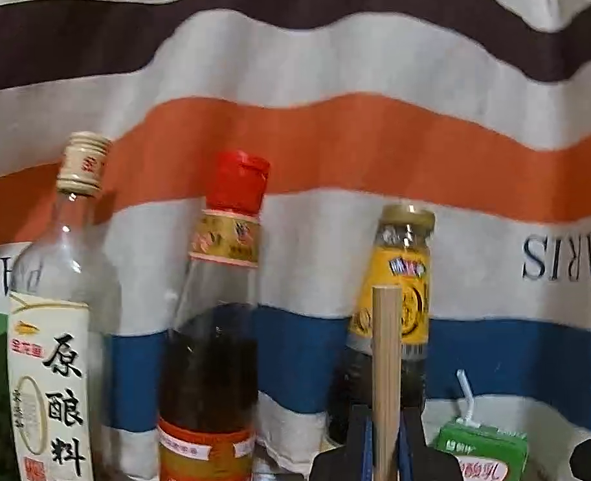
> between the spot at (75, 417) and the spot at (237, 2) which is further from camera
A. the spot at (75, 417) B. the spot at (237, 2)
B.
> For this image, determine the depth of the spot at (330, 279).
A. 16.3 centimetres B. 35.8 centimetres C. 11.0 centimetres D. 24.1 centimetres
D.
> Camera-to-spot at (405, 115) range?
A. 24.4 centimetres B. 16.5 centimetres
A.
> Guess how far the spot at (324, 110) is from the lens.
A. 9.9 centimetres B. 15.9 centimetres C. 25.6 centimetres
C.
> From the camera, how far is the spot at (377, 211)?
A. 24.3 centimetres B. 105.5 centimetres C. 50.6 centimetres
A.
> What depth does the camera see the spot at (226, 46) at?
A. 24.7 centimetres B. 48.9 centimetres
A.
